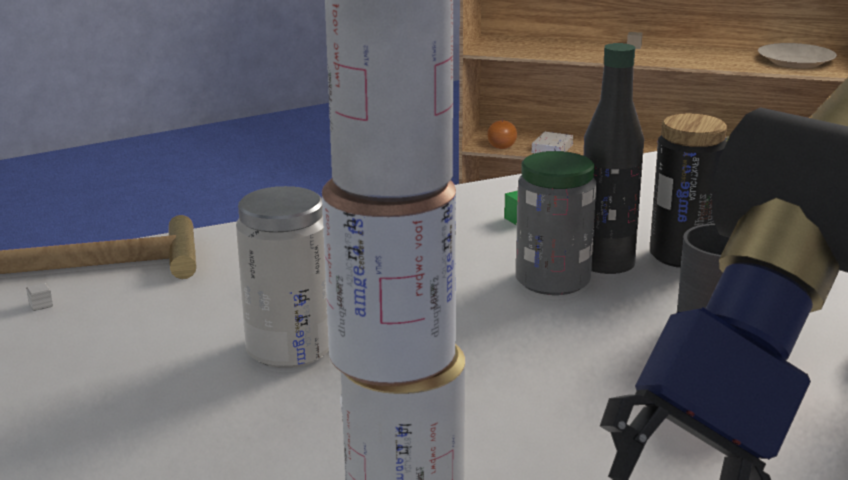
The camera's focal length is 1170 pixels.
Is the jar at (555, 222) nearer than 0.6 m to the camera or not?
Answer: No
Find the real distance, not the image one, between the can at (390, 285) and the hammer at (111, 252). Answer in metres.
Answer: 0.666
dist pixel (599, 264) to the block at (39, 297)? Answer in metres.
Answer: 0.559
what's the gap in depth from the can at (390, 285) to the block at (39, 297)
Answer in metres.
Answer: 0.506
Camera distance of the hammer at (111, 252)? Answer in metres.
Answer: 1.219
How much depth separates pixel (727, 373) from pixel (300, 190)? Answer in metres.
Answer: 0.333
